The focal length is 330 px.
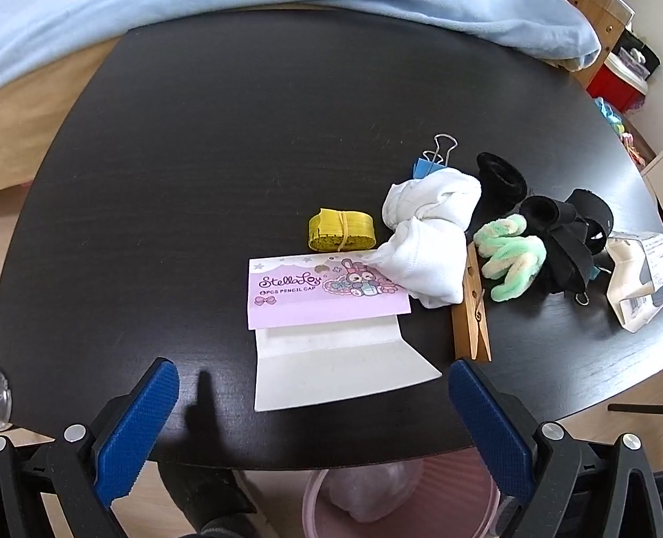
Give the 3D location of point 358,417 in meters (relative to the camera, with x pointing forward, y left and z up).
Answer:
(0.127, -0.012, -0.062)

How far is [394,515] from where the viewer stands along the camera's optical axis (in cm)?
38.5

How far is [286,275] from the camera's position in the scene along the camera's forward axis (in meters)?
0.14

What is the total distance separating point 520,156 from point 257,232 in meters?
0.20

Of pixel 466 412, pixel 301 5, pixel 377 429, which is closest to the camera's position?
pixel 466 412

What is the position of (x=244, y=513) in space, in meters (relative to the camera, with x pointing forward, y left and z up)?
(0.338, 0.112, -0.327)

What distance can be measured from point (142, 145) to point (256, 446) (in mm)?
184

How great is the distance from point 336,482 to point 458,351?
377 millimetres

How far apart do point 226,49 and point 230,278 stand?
21.2 centimetres

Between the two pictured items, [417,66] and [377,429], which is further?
[417,66]

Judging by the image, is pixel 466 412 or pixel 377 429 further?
pixel 377 429

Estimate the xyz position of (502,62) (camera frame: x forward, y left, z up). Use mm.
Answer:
(275, -192, 228)

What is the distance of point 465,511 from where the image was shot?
286 mm

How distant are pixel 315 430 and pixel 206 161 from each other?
0.15 metres

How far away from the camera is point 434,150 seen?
194 millimetres

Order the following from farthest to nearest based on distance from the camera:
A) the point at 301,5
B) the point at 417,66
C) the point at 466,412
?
the point at 301,5
the point at 417,66
the point at 466,412

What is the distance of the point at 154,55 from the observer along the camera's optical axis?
217 millimetres

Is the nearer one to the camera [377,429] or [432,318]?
[377,429]

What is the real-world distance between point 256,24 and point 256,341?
29.3 cm

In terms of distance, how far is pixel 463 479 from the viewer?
320mm

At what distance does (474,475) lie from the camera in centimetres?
30.1

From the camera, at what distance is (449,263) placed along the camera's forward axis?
130mm

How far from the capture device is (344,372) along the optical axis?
13.3cm
